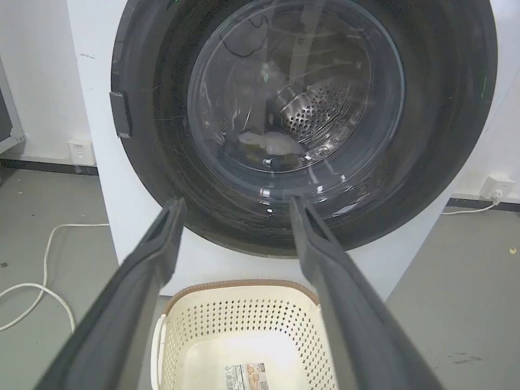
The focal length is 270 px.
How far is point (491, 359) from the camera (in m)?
0.576
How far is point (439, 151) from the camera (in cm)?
35.6
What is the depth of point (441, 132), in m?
0.345
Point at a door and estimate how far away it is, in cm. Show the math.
Position in the image: (437, 135)
Edge pixels: (115, 128), (482, 128)
Apparent span = 482 - 115 = 367 px
Real span ≈ 48.7 cm
Distance from the camera = focal length · real span / apparent span = 270 · 48.7 / 367 = 35.8 cm
